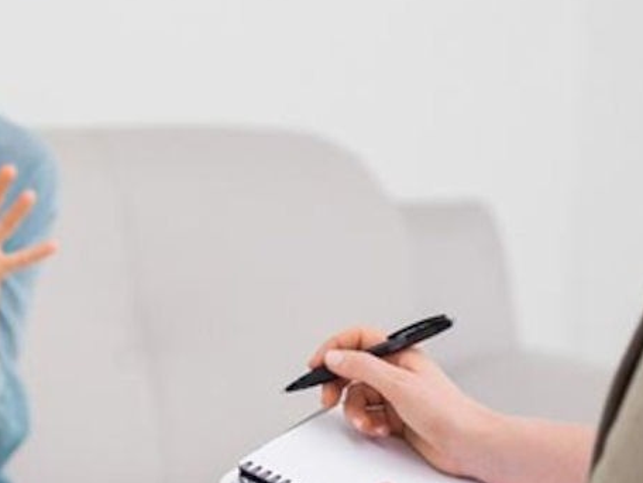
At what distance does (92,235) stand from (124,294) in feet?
0.25

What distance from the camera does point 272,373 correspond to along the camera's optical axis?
442 centimetres

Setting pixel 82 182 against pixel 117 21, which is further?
pixel 117 21

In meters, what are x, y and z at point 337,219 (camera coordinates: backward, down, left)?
(-4.59, -0.03, -0.02)

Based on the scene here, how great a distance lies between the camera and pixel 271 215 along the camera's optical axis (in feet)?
14.9

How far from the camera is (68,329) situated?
4.36 m

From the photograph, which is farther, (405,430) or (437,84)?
(437,84)

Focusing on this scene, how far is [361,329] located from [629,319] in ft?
10.9

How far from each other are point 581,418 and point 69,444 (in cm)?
56

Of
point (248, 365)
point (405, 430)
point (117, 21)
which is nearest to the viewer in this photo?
point (405, 430)

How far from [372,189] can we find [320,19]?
117cm

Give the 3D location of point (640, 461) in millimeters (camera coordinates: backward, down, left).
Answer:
(-2081, 116, -169)

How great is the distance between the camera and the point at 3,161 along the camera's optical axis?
3883 mm

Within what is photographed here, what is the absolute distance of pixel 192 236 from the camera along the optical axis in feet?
14.7

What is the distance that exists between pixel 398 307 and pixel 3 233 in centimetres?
107

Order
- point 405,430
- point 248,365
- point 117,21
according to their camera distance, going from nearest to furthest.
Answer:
point 405,430 < point 248,365 < point 117,21

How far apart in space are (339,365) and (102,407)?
1614 mm

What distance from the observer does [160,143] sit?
180 inches

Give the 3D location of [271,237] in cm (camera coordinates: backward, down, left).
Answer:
(-451, 0, 6)

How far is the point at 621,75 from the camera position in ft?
19.7

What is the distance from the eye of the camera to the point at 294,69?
5.81 metres

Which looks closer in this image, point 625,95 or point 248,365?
point 248,365

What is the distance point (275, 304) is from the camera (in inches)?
176
